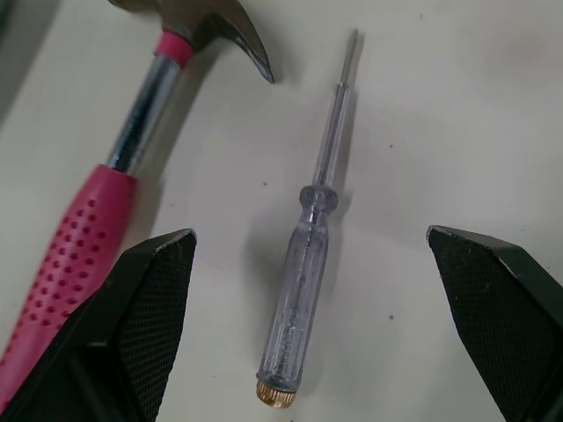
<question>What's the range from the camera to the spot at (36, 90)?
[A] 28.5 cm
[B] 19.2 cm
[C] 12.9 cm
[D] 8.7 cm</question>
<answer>C</answer>
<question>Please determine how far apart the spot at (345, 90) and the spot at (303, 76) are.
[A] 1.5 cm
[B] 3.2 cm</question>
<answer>A</answer>
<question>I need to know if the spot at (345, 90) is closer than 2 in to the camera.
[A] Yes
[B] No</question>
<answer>B</answer>
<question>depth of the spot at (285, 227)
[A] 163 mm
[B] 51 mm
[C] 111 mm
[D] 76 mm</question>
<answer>C</answer>
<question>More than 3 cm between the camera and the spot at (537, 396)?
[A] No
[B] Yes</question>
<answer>B</answer>
